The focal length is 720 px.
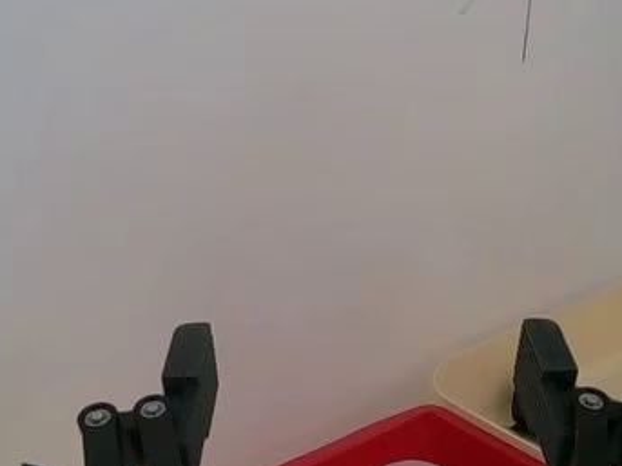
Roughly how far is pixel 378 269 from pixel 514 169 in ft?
0.581

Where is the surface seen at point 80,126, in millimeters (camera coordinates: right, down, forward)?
(-136, -63, 439)

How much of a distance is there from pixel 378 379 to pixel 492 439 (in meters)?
0.117

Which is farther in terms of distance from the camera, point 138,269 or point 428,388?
point 428,388

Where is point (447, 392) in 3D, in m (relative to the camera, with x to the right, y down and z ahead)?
(0.120, 0.140, 0.615)

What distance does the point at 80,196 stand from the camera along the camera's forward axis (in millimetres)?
443

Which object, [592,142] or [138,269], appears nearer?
[138,269]

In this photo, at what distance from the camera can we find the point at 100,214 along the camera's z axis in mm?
450

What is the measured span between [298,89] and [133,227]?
0.154 meters

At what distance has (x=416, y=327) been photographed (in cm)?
61.8

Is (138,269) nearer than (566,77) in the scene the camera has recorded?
Yes

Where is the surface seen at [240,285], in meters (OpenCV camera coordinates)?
(-0.049, 0.038, 0.510)

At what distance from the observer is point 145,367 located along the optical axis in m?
0.477

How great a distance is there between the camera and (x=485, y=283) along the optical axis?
660 mm

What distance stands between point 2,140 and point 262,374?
23.6 centimetres

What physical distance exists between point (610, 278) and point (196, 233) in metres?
0.500

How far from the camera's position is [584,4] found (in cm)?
67.4

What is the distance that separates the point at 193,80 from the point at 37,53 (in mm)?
95

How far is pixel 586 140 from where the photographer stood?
2.327 feet

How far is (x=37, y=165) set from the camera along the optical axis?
0.428m

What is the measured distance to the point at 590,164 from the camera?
720 mm
